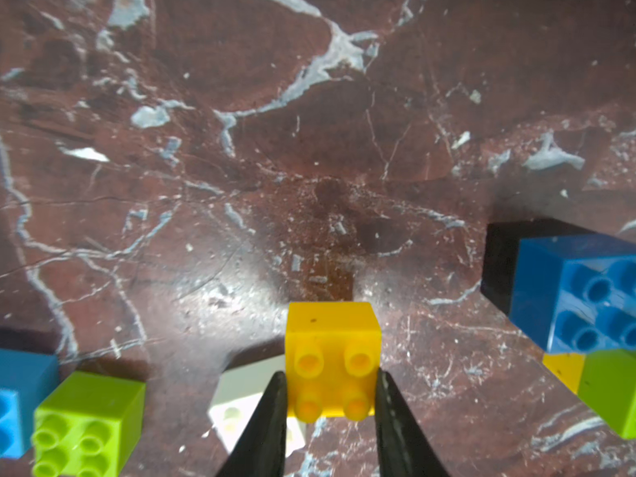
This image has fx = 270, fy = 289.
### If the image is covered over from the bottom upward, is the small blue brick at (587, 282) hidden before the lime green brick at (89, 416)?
No

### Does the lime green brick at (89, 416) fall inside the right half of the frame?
No

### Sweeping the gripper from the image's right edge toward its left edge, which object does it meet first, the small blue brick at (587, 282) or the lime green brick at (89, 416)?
The small blue brick

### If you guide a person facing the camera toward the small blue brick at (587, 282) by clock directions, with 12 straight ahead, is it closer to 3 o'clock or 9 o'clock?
9 o'clock

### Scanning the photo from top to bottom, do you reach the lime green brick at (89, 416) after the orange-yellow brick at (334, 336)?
Yes

